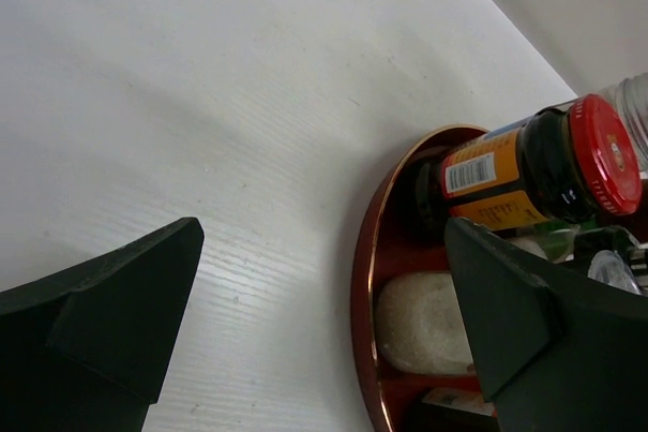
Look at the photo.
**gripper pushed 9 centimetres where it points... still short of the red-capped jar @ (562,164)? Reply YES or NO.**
NO

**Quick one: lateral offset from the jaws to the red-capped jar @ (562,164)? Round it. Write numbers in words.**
twelve centimetres to the right

